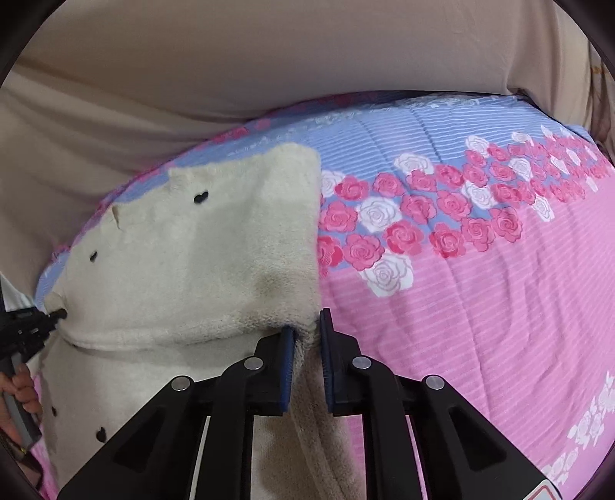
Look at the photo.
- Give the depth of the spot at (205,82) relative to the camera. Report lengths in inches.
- approximately 9.7 in
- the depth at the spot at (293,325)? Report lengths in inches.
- approximately 4.2 in
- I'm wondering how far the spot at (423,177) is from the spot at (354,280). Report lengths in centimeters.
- approximately 12.1 cm
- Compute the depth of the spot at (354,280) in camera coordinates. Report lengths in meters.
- approximately 0.160 m
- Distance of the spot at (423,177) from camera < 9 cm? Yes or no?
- no
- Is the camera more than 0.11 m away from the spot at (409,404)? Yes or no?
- no
